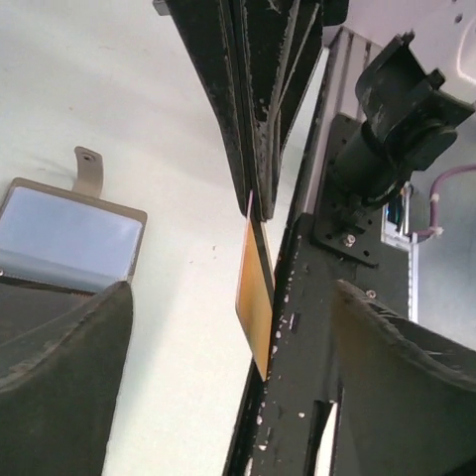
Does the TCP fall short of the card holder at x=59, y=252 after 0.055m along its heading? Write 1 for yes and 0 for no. 1
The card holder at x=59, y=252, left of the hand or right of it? left
